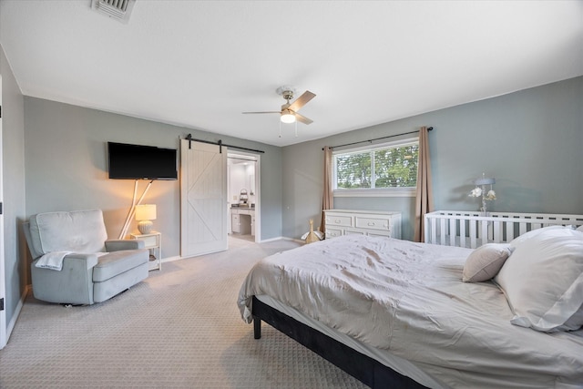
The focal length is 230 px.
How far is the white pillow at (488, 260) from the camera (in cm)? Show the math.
Opposite edges: (462, 280), (513, 248)
Real size ≈ 37.4 cm
Size in pixels = √((513 − 462)² + (280 − 248)²) = 60 px
Distance = focal length × real size / size in pixels = 230 × 37.4 / 60 = 143.4 cm
